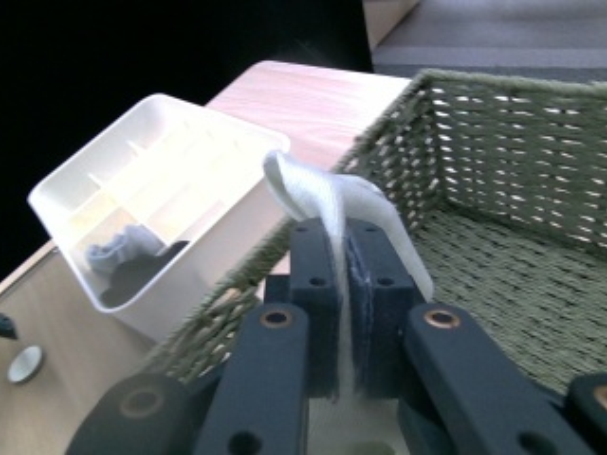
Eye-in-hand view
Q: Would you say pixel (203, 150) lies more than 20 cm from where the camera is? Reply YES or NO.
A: YES
